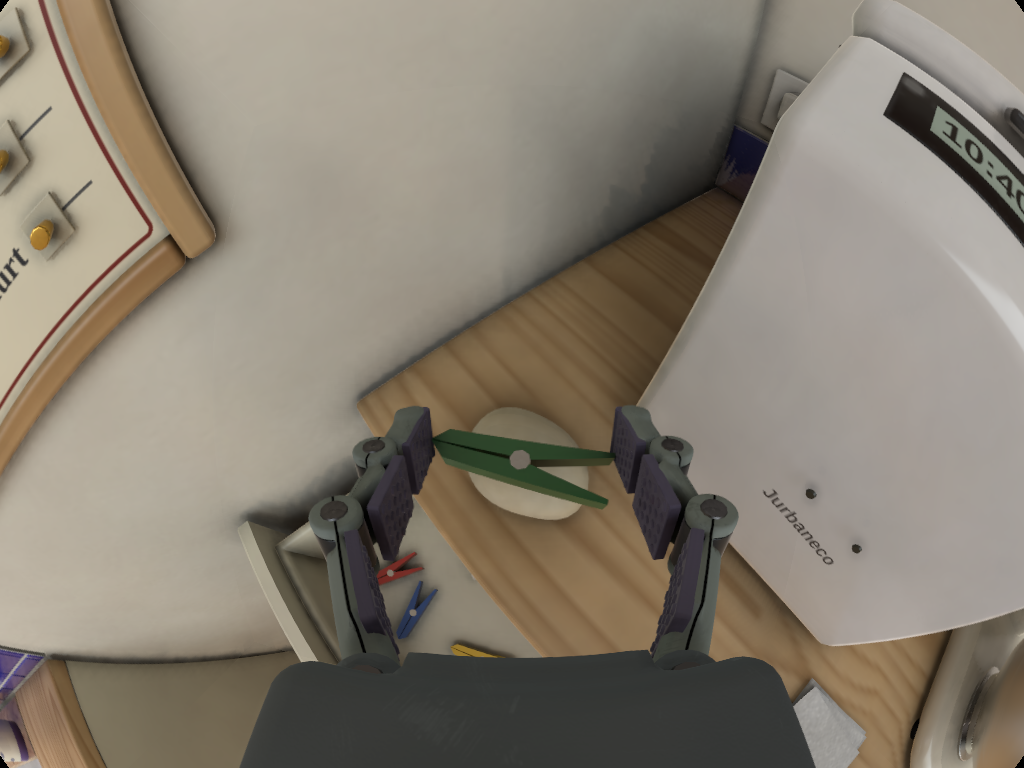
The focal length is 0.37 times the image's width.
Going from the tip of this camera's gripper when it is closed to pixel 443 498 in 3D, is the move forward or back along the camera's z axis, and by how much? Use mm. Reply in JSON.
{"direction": "forward", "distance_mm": 116}

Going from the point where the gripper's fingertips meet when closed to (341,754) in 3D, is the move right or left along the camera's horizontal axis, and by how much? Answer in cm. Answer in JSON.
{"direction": "left", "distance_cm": 2.4}

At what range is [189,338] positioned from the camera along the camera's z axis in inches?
6.30

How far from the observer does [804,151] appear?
77 millimetres

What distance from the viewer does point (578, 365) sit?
0.306 m

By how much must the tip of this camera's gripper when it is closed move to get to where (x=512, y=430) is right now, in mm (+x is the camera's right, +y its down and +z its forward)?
(-4, 4, 91)

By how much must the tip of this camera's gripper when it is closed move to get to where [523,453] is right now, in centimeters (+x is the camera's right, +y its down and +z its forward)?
(0.0, 0.3, 0.7)

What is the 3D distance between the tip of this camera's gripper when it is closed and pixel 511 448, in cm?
0.9

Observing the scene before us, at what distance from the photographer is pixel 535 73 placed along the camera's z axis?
7.29 inches

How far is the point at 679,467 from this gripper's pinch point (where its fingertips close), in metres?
0.056

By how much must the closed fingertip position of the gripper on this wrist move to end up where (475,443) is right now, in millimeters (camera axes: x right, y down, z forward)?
(-18, -1, 9)

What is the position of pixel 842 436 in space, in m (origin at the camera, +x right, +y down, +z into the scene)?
(0.133, 0.021, 0.112)

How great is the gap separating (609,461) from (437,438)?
2.72 inches

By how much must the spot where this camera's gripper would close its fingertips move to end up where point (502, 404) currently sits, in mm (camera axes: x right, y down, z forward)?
(-11, -8, 152)

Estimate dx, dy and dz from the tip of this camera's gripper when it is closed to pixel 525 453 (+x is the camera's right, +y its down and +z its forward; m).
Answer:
(0.001, 0.003, 0.007)

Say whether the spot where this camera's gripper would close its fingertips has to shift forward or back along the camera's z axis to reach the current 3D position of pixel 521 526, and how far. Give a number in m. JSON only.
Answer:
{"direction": "forward", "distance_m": 0.106}

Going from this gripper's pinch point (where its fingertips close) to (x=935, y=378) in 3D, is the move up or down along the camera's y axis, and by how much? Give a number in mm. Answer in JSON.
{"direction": "up", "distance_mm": 26}

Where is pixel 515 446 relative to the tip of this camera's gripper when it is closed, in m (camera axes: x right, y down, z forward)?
(-0.003, 0.000, 0.008)
